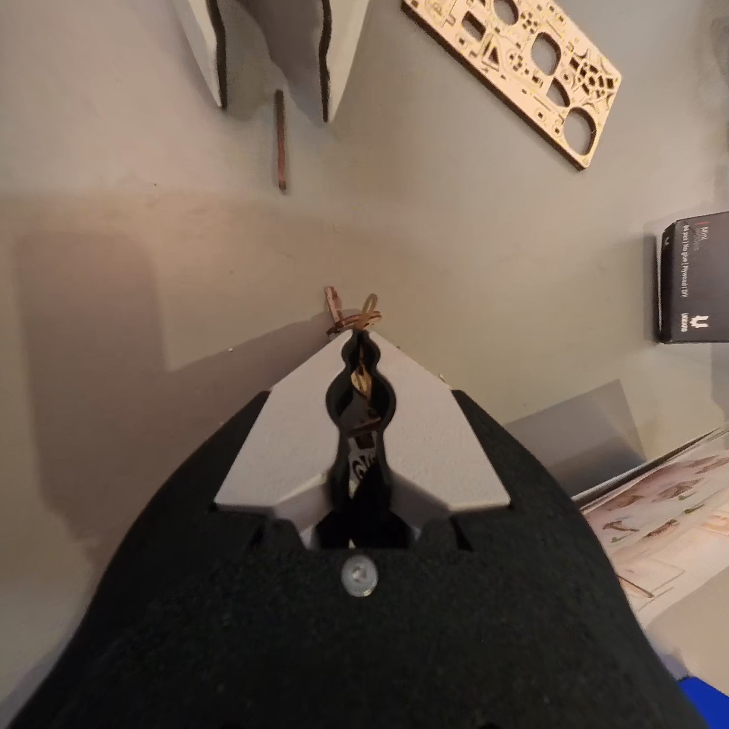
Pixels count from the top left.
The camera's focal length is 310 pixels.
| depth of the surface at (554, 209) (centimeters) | 22.3 |
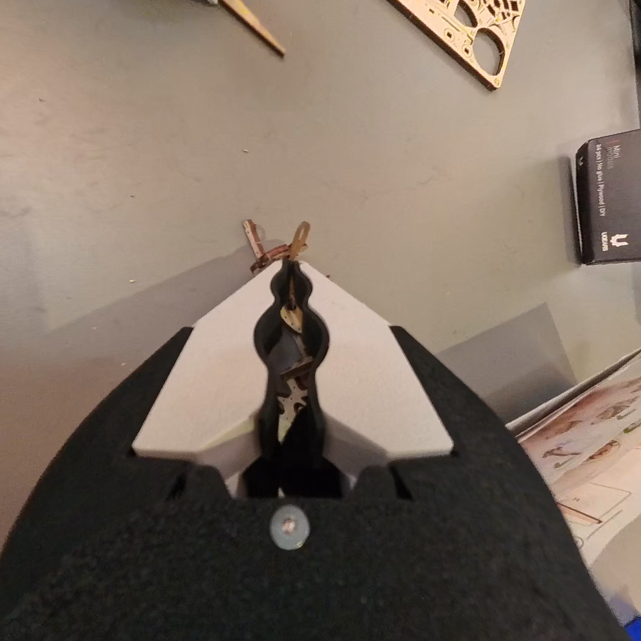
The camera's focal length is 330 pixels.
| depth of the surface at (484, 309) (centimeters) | 23.7 |
